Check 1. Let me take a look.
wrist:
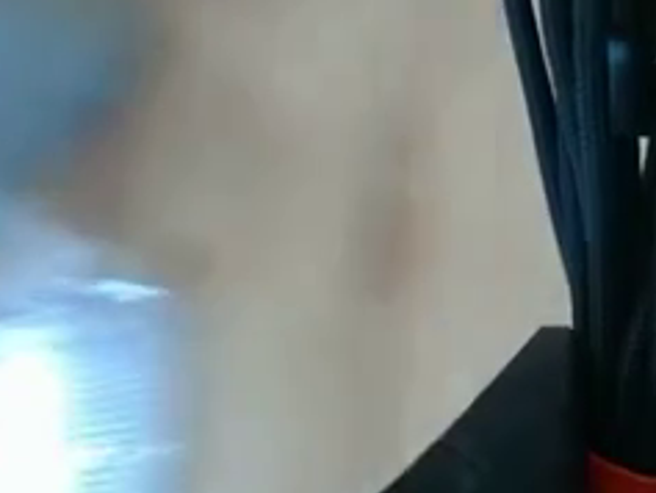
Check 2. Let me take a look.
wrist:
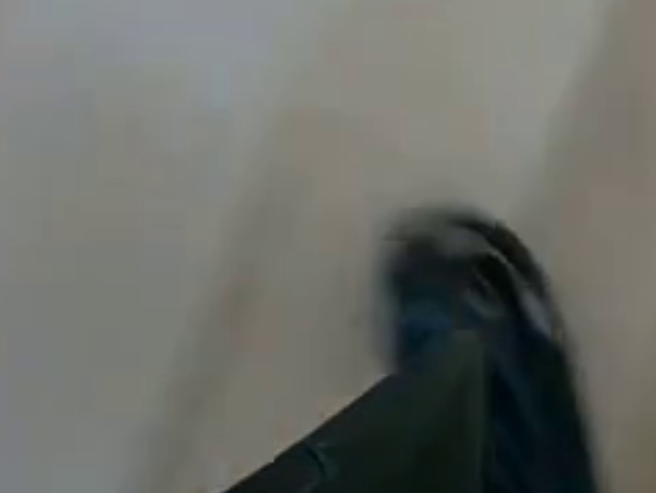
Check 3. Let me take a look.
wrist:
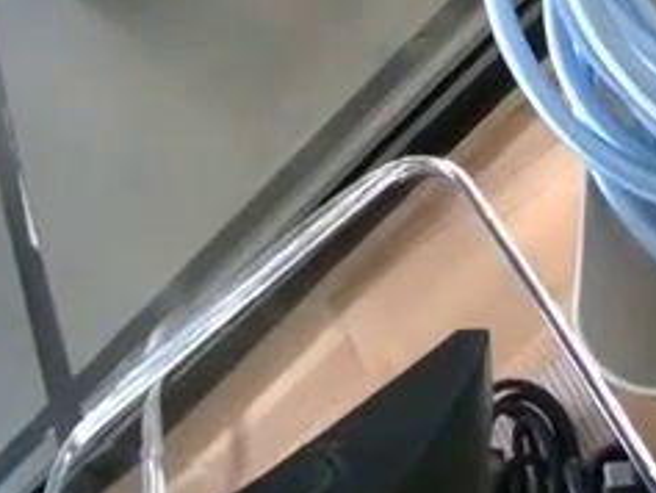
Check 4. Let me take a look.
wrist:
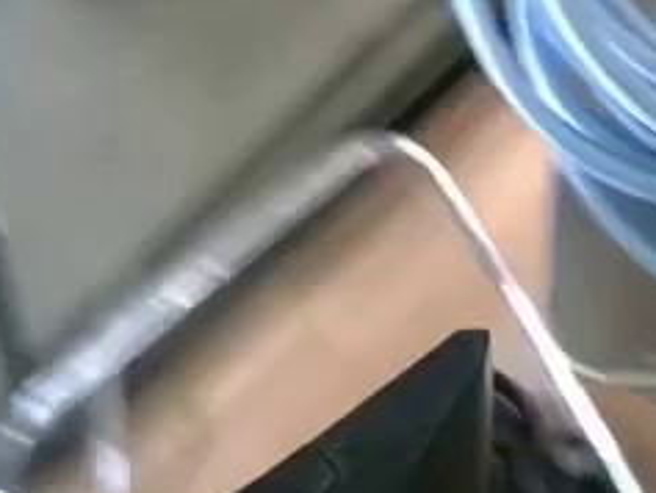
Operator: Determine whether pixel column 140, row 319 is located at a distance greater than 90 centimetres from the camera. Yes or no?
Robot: No
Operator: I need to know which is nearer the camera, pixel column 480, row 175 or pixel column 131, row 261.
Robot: Pixel column 480, row 175
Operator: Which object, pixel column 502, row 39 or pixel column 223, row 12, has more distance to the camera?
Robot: Pixel column 223, row 12
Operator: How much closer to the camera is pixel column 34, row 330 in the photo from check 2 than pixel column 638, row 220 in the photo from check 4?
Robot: 6.0 centimetres
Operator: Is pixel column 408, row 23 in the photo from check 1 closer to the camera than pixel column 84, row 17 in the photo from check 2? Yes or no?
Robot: No
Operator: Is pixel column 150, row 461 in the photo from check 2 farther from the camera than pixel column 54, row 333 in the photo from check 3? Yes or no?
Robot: No
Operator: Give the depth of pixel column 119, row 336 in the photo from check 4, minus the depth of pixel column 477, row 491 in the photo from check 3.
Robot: 31.3 centimetres
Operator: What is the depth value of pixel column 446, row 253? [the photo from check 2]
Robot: 16.6 centimetres
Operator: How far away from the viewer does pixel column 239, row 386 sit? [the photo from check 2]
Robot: 16.2 centimetres
